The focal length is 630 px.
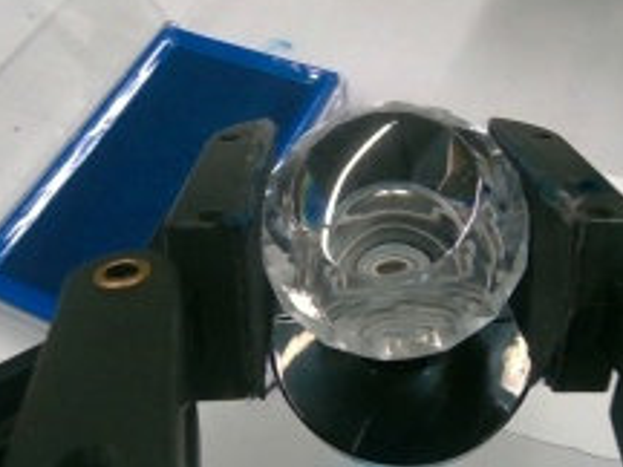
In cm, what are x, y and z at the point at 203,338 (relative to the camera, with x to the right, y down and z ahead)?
(-1.4, 1.4, 8.4)

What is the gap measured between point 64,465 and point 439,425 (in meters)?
0.066

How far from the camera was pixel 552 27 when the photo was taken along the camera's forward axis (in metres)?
0.271

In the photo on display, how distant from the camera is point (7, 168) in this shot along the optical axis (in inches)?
10.38

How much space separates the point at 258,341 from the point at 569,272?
0.042m

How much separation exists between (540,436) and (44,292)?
0.546 ft

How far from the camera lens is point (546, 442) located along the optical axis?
7.35 inches

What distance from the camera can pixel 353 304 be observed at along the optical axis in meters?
0.084

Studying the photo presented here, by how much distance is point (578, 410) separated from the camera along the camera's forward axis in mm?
190

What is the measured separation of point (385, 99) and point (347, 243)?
0.187 meters

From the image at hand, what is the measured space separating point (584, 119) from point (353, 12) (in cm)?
11.6

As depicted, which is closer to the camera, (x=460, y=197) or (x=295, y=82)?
(x=460, y=197)

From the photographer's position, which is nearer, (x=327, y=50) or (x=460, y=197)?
(x=460, y=197)

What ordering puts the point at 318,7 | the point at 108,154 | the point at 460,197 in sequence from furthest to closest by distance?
the point at 318,7, the point at 108,154, the point at 460,197

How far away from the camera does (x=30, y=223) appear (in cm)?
22.8

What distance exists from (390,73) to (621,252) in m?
0.205

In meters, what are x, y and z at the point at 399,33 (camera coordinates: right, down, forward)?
(0.040, -0.091, 0.279)

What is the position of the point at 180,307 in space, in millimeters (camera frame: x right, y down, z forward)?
(-15, 8, 73)

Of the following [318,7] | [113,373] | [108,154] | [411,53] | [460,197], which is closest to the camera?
[113,373]

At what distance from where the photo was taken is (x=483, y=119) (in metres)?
0.249

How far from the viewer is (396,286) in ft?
0.272

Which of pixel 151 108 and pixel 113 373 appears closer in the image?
pixel 113 373

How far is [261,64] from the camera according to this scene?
25.8 centimetres
